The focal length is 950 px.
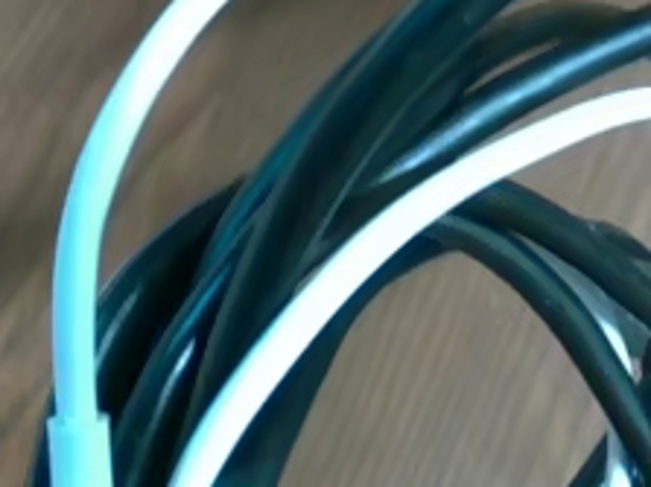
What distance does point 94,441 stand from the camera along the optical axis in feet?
0.244

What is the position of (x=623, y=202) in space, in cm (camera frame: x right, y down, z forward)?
(10.0, -1.3, 36.7)

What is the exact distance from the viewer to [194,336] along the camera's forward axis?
0.279ft

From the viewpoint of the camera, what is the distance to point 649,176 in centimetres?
37.3

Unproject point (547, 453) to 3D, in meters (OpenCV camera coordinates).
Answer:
(0.069, 0.068, 0.324)

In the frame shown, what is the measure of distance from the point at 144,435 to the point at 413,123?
0.123 feet

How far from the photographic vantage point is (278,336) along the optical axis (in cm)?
8.2

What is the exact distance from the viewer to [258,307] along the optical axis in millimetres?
83

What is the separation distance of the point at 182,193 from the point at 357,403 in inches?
3.99

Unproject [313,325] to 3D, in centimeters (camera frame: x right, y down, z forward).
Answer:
(-0.1, 0.7, 8.4)

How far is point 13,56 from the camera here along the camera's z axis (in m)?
0.378

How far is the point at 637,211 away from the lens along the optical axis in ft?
1.203

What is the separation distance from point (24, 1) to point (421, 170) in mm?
342

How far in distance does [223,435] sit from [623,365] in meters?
0.057

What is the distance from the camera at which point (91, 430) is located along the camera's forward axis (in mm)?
75

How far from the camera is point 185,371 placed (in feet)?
0.275

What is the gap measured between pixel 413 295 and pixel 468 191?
25.5 cm
